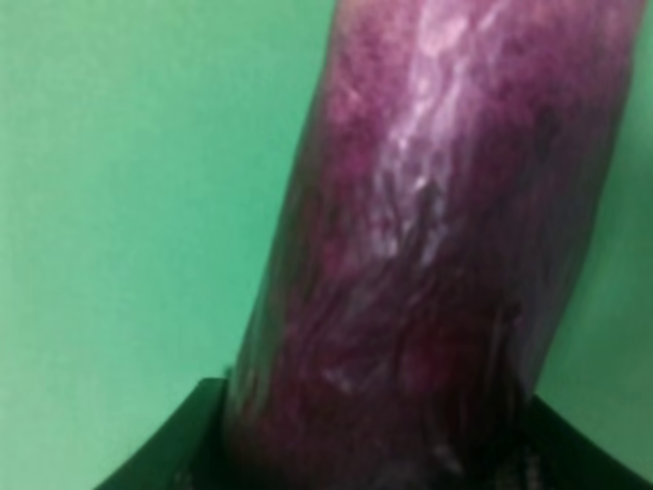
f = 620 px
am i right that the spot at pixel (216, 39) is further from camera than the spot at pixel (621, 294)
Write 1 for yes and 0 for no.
0

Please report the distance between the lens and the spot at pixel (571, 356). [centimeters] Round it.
Roughly 14 centimeters.

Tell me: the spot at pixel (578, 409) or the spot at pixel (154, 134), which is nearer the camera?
The spot at pixel (154, 134).

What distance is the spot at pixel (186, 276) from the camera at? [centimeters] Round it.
Roughly 13 centimeters.

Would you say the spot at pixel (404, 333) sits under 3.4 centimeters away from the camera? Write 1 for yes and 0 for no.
0

